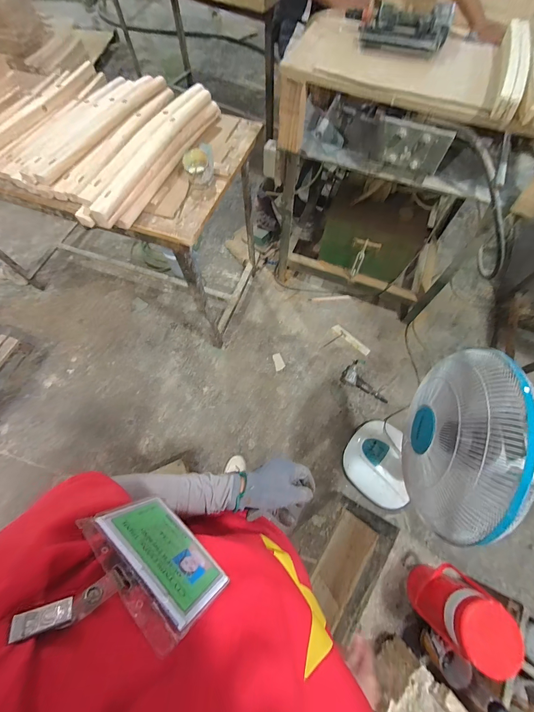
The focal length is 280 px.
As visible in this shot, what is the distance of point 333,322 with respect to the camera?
162.8 cm

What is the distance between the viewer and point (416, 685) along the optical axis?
516 millimetres

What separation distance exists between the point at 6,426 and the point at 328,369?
5.613 ft

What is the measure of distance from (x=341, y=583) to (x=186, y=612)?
0.894 metres

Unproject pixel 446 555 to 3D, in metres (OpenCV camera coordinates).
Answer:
(0.802, 0.892, 1.237)

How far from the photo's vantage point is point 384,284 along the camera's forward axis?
4.864 feet

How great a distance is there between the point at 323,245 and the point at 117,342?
1263 mm

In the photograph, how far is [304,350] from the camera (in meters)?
1.559

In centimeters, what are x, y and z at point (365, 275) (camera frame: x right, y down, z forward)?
(52.1, -42.4, 147.0)

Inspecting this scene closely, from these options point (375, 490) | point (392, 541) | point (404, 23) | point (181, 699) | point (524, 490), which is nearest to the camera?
point (181, 699)

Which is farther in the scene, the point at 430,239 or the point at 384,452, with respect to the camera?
the point at 430,239

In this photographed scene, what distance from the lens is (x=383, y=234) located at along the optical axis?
135.1 centimetres

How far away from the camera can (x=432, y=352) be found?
4.980ft

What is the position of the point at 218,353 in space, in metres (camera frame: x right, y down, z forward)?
(-0.267, -0.014, 1.565)

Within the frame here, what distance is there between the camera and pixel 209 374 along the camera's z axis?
4.977ft

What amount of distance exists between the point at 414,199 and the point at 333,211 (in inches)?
13.95

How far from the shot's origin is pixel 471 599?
510mm

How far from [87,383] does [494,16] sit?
2.585 m

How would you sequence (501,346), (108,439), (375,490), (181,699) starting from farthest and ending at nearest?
(501,346) → (108,439) → (375,490) → (181,699)

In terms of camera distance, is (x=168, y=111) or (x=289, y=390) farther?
(x=289, y=390)

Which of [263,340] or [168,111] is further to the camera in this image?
[263,340]

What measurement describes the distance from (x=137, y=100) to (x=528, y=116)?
122.1 centimetres

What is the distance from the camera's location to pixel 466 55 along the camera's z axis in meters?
0.779
